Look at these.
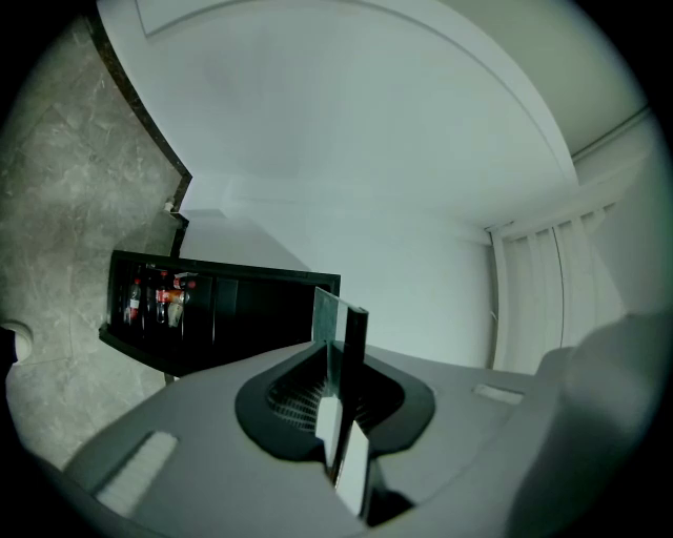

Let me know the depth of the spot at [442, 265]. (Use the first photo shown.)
113 cm

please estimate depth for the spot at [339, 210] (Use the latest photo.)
98 cm

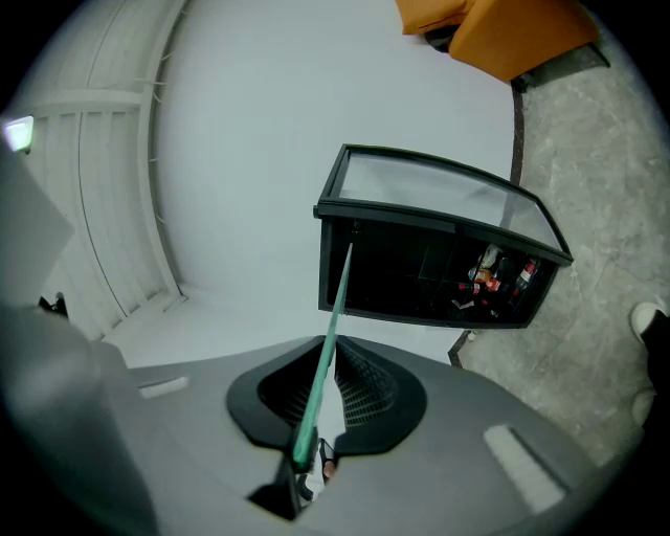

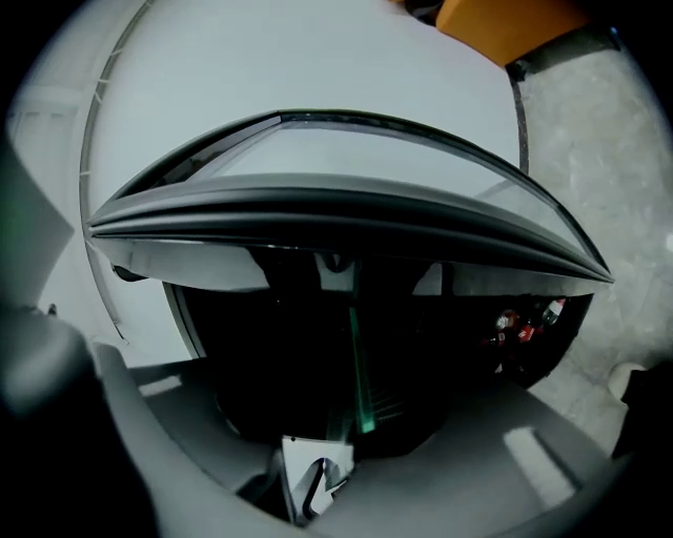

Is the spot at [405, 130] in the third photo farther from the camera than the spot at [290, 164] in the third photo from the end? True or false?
False

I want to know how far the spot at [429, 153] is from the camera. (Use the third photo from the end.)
62 cm

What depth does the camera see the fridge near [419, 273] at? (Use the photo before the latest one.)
76 cm

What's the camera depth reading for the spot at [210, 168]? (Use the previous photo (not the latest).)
79 cm

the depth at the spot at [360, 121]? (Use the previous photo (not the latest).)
57 cm

